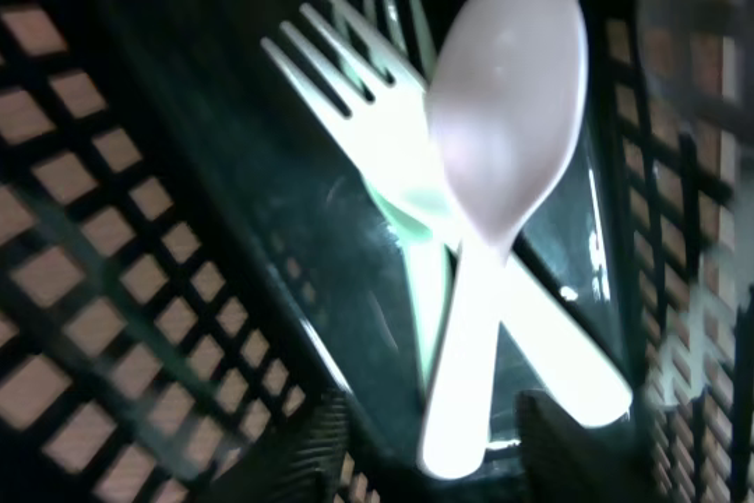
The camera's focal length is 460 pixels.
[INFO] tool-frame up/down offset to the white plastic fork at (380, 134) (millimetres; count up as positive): 49
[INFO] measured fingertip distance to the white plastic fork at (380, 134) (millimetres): 65
